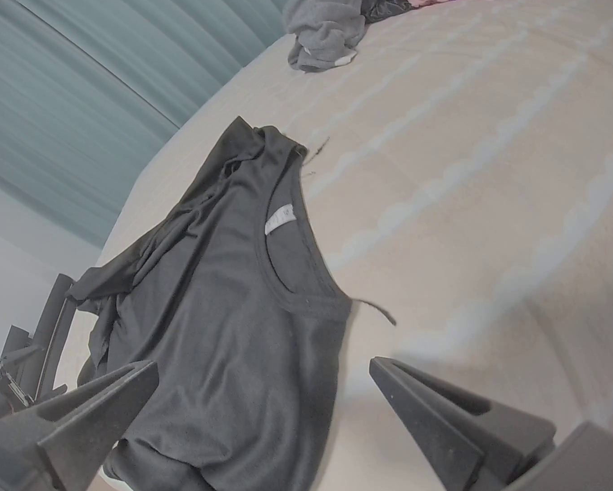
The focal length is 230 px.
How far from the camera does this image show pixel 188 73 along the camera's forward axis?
1.108 metres

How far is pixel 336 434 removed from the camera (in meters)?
0.101

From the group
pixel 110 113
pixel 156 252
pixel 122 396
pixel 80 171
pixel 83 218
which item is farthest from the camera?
pixel 83 218

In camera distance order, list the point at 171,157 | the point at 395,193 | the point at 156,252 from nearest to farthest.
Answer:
1. the point at 395,193
2. the point at 156,252
3. the point at 171,157

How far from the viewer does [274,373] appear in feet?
0.423

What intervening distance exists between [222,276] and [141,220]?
19.49 inches

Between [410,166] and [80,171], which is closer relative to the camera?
[410,166]

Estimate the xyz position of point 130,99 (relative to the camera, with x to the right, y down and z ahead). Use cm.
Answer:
(-108.8, -97.0, 107.6)

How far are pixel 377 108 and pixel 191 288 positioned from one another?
0.865ft

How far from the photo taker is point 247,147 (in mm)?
277

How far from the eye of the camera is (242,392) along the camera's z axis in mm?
132

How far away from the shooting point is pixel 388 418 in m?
0.095

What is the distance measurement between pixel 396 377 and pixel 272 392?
7.8 centimetres

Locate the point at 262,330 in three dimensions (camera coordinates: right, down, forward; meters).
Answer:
(-0.029, 0.058, 0.153)

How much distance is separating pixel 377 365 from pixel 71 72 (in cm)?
198.7

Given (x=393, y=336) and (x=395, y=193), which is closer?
(x=393, y=336)

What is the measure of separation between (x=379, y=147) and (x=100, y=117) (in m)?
1.854

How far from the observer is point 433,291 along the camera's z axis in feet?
0.384

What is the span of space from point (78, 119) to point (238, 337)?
196.2 centimetres

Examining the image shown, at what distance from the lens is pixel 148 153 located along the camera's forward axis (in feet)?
4.558

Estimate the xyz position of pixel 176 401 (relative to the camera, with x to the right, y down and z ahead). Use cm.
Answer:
(-10.1, 13.0, 14.9)

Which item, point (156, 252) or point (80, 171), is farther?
point (80, 171)

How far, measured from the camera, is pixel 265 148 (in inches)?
10.63
